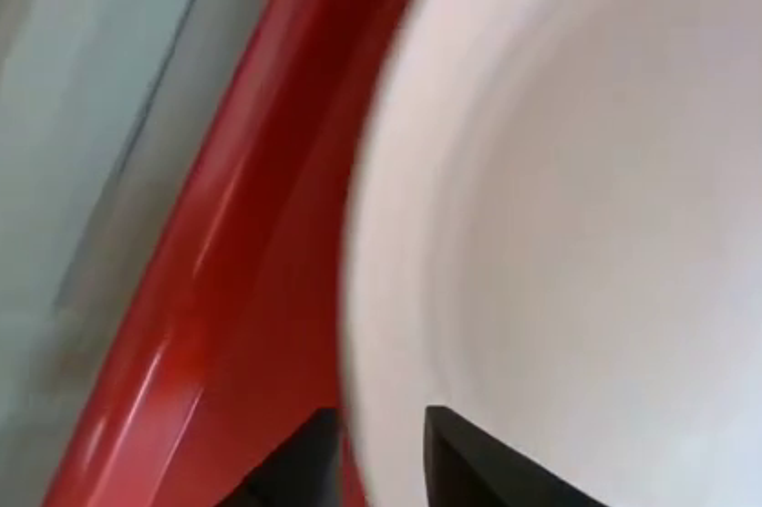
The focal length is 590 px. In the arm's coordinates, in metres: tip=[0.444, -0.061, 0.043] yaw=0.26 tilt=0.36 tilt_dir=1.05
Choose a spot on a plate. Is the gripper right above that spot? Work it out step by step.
Plate: at (613, 274)
Where the gripper would land: (369, 414)
Error right in the image ≈ 0.079 m
Error up in the image ≈ 0.029 m
Image right, in the arm's axes = (cos(yaw), sin(yaw)) = (cos(0.26), sin(0.26)) = (0.966, 0.257)
Image up, in the arm's axes = (-sin(yaw), cos(yaw)) = (-0.257, 0.966)
Move = error right * image right + error up * image up = 0.079 * (0.966, 0.257) + 0.029 * (-0.257, 0.966) = (0.069, 0.048) m
Target = tip + move = (0.444, -0.061) + (0.069, 0.048) = (0.513, -0.013) m
Distance to move = sqrt(0.069^2 + 0.048^2) = 0.084 m
Lined up (within 0.02 m)? 0.084 >= 0.02, so no
